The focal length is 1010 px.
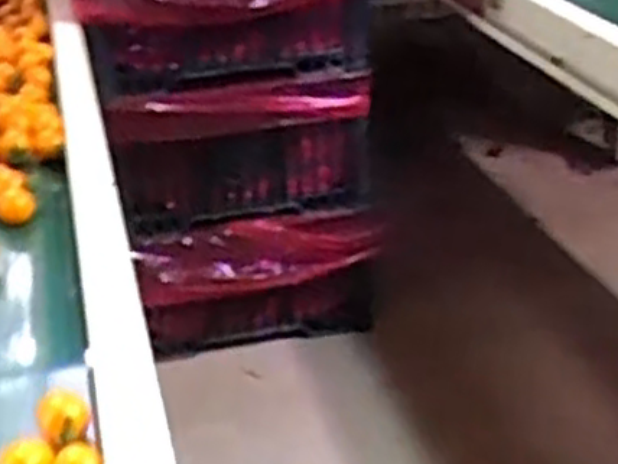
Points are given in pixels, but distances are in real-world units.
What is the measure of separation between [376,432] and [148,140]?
51.9 centimetres

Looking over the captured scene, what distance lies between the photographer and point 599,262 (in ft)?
5.720

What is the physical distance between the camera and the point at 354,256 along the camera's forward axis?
1538 millimetres

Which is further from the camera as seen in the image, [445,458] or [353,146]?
[353,146]

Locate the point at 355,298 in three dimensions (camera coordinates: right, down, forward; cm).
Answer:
(7.2, 10.2, 155.9)

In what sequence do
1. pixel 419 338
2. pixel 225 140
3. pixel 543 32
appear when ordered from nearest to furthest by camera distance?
pixel 543 32 < pixel 225 140 < pixel 419 338

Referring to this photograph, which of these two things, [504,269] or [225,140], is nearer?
[225,140]

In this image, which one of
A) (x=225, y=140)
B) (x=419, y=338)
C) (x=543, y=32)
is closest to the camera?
(x=543, y=32)

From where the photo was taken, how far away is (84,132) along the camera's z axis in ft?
3.115

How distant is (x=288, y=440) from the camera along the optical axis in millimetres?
1396

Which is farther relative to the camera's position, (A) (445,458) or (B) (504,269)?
(B) (504,269)

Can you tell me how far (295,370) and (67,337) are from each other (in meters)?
0.854

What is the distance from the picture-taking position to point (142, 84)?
1.351 metres

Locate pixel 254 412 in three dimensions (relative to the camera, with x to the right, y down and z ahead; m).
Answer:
(-0.077, 0.257, 1.433)

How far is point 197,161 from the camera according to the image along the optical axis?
1.414 meters

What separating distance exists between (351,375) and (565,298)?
0.384m

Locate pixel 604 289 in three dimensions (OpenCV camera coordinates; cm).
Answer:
(48.3, 9.4, 166.6)

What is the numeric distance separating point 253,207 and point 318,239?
11.5 centimetres

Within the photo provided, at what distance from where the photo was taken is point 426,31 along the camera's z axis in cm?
228.8

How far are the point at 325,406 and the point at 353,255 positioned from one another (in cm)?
23.3

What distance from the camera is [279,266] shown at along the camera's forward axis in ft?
4.964

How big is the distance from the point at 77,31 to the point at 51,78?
0.156 meters

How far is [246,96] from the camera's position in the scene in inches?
54.32
